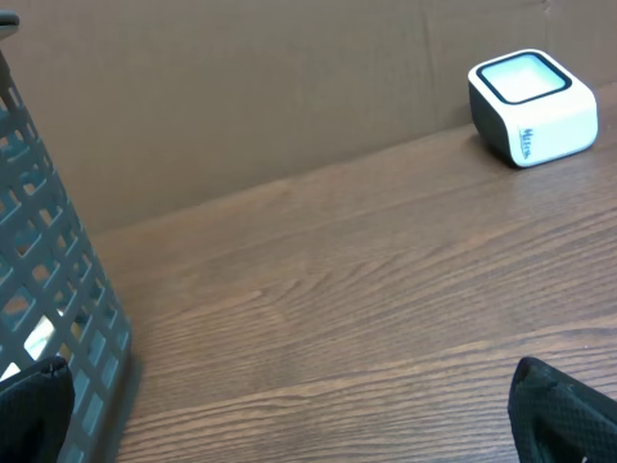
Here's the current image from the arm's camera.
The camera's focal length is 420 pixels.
<question>does the surface at column 414, row 387 sit closer to the lens than the surface at column 311, row 170 does
Reply YES or NO.</question>
<answer>YES</answer>
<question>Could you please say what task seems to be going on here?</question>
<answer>It isn't certain, but the gripper may be about to pick up the small boxy device, perhaps to put it in the basket.</answer>
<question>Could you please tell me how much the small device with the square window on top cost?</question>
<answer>I'm sorry, but I can't tell its price from a photo.</answer>
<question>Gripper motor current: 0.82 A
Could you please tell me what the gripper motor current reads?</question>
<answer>It reads 0.82 A.</answer>
<question>How far back from the lens is the scanner at pixel column 531, row 108, in inches? Reply in plain English.</question>
<answer>Looks like 17.2 inches.</answer>
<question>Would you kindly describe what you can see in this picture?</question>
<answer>A small white and black box-shaped device with a square window on top sits at the upper right of a brown wood-grain surface. A blue-grey basket with a lattice of holes is partly visible on the left, and a plain brownish panel stands behind. Two dark gripper fingertips show at the lower corners.</answer>
<question>Find which of the surface at column 116, row 98 and the surface at column 468, row 242 lies farther from the camera. Reply in plain English.</question>
<answer>Farther: the surface at column 116, row 98</answer>
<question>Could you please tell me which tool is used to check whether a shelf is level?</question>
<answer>A spirit level.</answer>
